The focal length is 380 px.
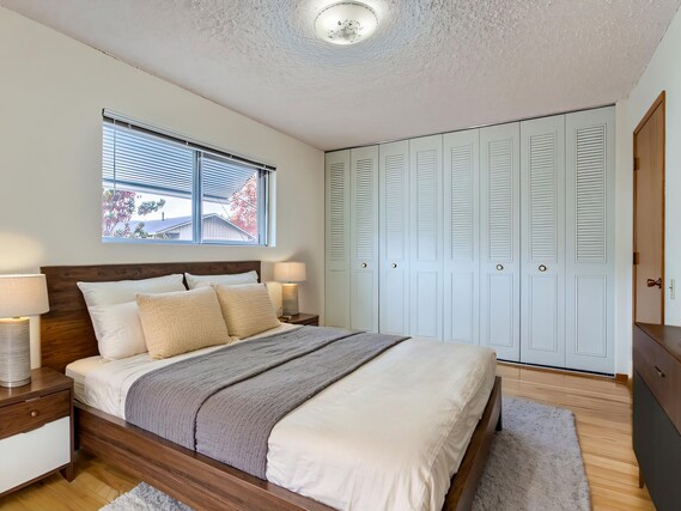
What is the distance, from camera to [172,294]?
246cm

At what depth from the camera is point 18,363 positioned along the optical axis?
6.20 ft

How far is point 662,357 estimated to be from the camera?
5.06 feet

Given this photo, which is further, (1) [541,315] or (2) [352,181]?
(2) [352,181]

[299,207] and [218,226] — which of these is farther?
[299,207]

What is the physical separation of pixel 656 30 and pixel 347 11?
191 centimetres

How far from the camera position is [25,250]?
2196 mm

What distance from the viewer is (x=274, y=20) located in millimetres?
2233

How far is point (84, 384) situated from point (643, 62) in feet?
13.9

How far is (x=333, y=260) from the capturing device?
5118 mm

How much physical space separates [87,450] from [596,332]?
421 centimetres

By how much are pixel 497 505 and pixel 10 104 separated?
338cm

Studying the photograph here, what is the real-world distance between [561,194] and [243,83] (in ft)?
10.4

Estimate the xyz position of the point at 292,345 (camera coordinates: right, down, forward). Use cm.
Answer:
(-33, 61, 257)

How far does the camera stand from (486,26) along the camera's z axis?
2.33m

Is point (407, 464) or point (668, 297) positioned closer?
point (407, 464)

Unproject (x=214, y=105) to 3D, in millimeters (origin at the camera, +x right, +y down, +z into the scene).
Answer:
(-1165, -1382, 3461)

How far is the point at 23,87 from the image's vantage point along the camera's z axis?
2190 millimetres

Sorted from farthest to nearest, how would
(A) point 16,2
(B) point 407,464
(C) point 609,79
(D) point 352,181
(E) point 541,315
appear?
1. (D) point 352,181
2. (E) point 541,315
3. (C) point 609,79
4. (A) point 16,2
5. (B) point 407,464

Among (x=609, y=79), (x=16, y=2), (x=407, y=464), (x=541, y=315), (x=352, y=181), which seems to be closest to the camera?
(x=407, y=464)

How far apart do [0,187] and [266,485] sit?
220 cm

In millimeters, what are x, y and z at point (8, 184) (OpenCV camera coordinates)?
(-1934, -412, 2131)

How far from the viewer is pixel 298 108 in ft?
11.8
